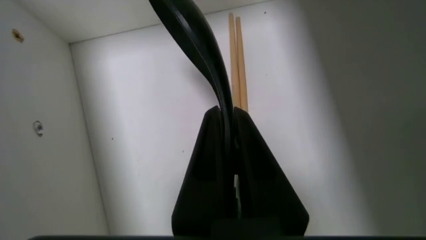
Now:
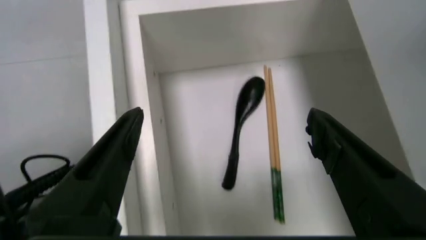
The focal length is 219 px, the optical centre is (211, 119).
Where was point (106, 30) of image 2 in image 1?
out of view
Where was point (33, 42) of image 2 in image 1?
out of view
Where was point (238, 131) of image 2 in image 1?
moved
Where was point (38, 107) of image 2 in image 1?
out of view
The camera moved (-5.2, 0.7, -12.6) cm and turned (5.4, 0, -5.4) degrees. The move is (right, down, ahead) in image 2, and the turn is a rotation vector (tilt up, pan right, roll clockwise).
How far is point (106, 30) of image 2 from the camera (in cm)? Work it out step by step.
Same point in image 1: out of view, so can't triangulate
Depth by eye ≈ 17.7 cm
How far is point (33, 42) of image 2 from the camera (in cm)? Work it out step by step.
Same point in image 1: out of view, so can't triangulate
Depth by eye ≈ 53.2 cm
